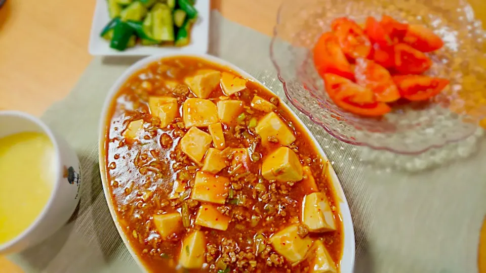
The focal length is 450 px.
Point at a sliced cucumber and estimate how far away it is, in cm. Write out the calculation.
Position in the image: (162, 23)
Edges: (160, 4), (164, 40)
Size in pixels = sqrt((164 - 160)^2 + (40 - 4)^2) = 36 px
Actual size ≈ 3.4 cm
Distance from the camera = focal length * actual size / size in pixels = 450 * 3.4 / 36 = 42.5 cm
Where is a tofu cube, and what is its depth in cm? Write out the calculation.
Position in the image: (282, 166)
Edges: (261, 164), (301, 167)
Size in pixels = sqrt((301 - 261)^2 + (167 - 164)^2) = 40 px
Actual size ≈ 3.0 cm
Distance from the camera = focal length * actual size / size in pixels = 450 * 3.0 / 40 = 33.8 cm
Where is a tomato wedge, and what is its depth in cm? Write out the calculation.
Position in the image: (353, 97)
Edges: (324, 80), (384, 114)
Size in pixels = sqrt((384 - 324)^2 + (114 - 80)^2) = 69 px
Actual size ≈ 5.9 cm
Distance from the camera = focal length * actual size / size in pixels = 450 * 5.9 / 69 = 38.5 cm
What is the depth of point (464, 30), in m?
0.419
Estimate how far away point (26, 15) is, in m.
0.439
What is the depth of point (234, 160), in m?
0.347
